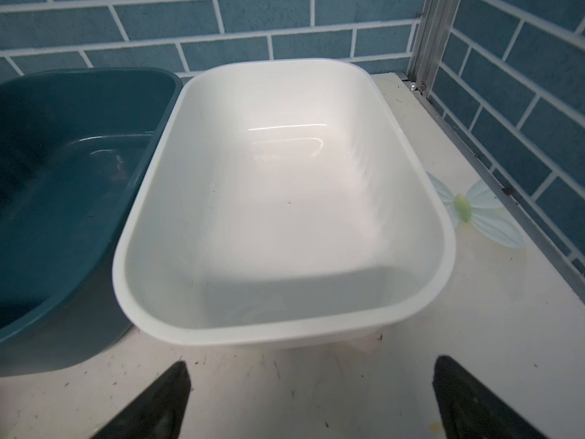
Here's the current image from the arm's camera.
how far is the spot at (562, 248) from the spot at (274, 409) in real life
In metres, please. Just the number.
0.308
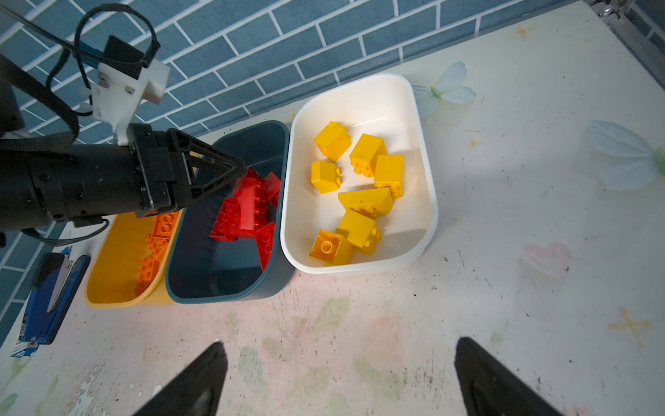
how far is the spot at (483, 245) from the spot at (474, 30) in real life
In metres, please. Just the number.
0.367
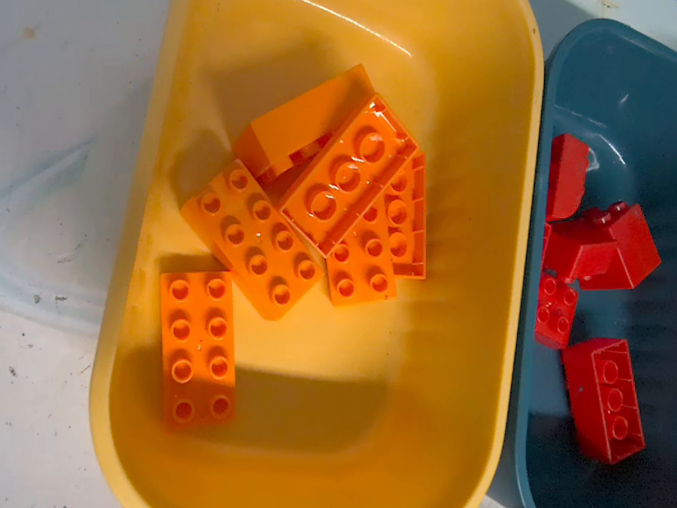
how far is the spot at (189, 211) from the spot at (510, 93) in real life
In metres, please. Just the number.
0.161
